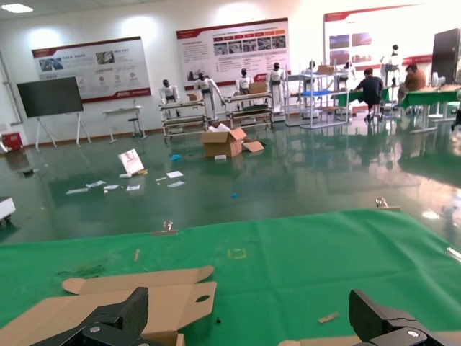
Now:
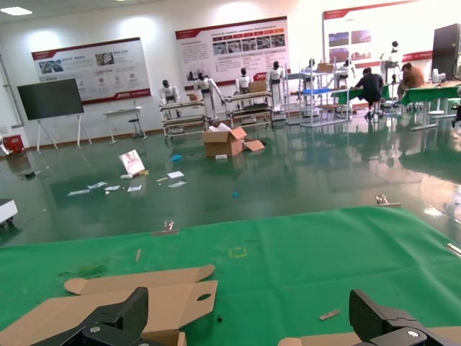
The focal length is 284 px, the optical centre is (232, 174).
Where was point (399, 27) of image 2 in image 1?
[400, 30]
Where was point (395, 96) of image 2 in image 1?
[395, 99]
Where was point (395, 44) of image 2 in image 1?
[395, 47]
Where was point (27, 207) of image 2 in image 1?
[25, 205]
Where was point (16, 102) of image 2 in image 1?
[16, 100]
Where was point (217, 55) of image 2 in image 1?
[218, 56]
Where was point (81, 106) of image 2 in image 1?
[81, 104]
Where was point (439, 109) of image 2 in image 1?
[438, 112]
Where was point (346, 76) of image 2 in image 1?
[346, 78]
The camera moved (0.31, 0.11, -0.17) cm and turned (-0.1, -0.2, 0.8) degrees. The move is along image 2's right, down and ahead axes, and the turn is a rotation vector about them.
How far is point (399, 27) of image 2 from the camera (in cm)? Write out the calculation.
Same point in image 1: (400, 30)
Lens distortion: small
Without the rotation = (400, 30) rotated by (0.1, 0.2, -0.8) degrees = (399, 27)
Shift in x = 399 − 399 = 0 px, too small to triangulate
Estimated depth ≈ 544.8 cm
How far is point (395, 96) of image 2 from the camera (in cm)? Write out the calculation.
Same point in image 1: (395, 99)
Lens distortion: small
Without the rotation = (395, 99) rotated by (0.1, 0.2, -0.8) degrees = (395, 96)
Shift in x = 395 − 395 = 0 px, too small to triangulate
Estimated depth ≈ 543.9 cm
